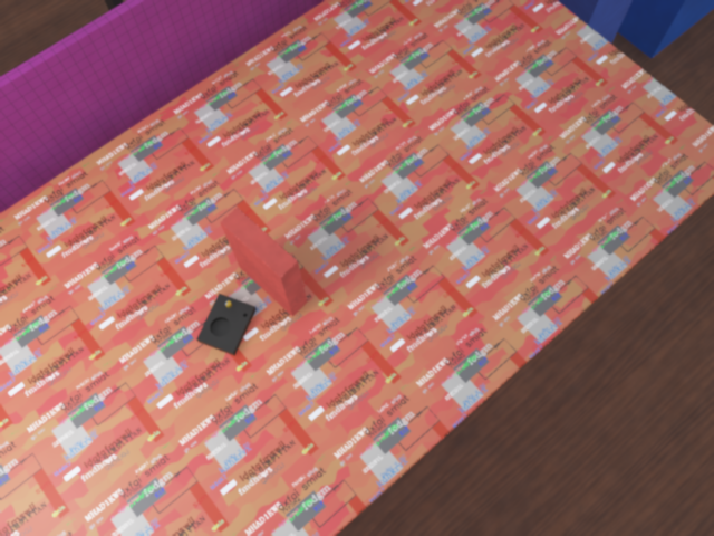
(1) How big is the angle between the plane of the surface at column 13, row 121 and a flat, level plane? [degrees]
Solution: 90 degrees.
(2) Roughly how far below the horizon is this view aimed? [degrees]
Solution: 68 degrees.
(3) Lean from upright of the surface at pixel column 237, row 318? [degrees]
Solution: 90 degrees.
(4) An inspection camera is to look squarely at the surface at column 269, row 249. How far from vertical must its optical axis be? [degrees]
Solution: 0 degrees.
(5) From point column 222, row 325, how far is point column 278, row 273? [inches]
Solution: 9 inches.
